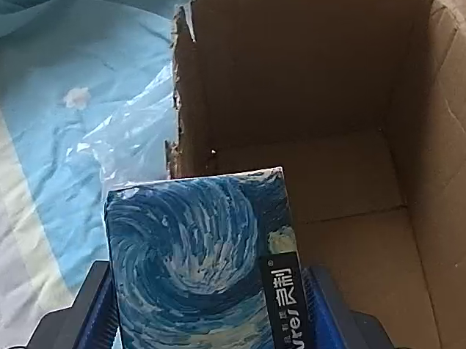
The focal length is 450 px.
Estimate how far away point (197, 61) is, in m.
0.292
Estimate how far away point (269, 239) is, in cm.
10.6
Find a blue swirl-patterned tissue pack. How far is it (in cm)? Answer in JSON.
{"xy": [216, 324], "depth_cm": 9.8}
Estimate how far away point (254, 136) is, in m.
0.369
